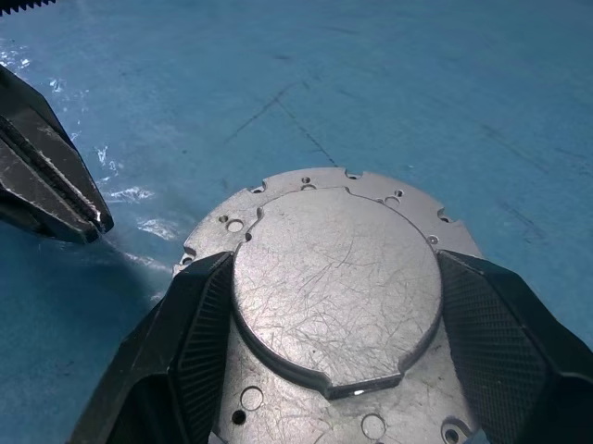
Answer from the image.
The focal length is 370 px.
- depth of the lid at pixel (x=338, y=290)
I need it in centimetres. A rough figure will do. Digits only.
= 9
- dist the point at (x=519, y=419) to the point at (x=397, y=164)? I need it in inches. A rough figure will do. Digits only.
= 5
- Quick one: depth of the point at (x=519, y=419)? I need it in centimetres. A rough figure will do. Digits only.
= 7
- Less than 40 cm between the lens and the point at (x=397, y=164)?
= Yes.
